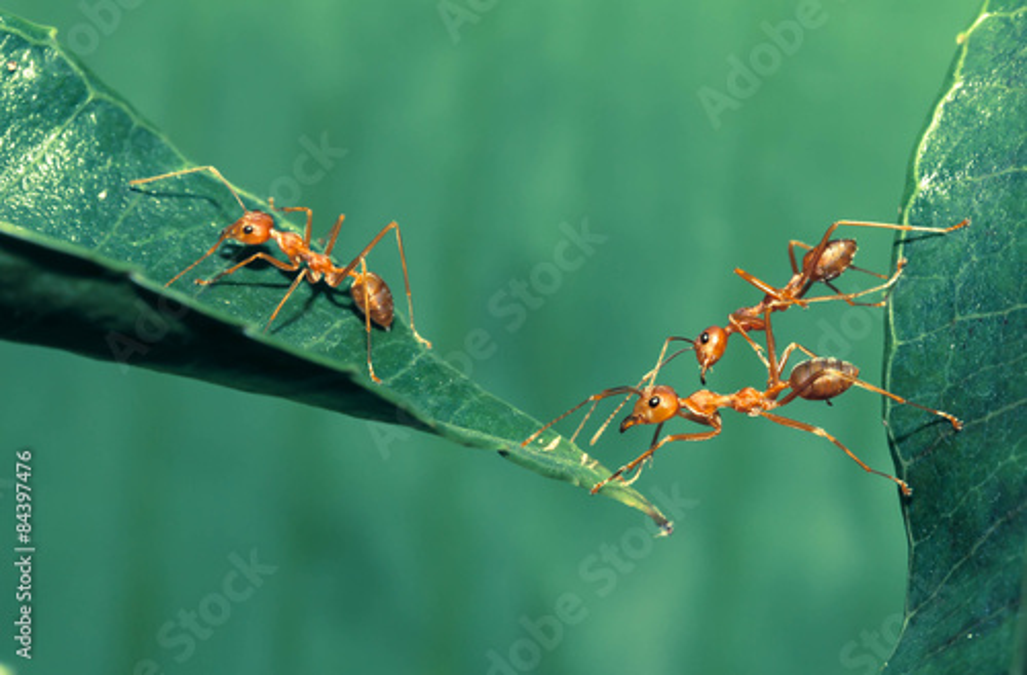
[INFO] the red ant at (744, 399) depth: 0.054 m
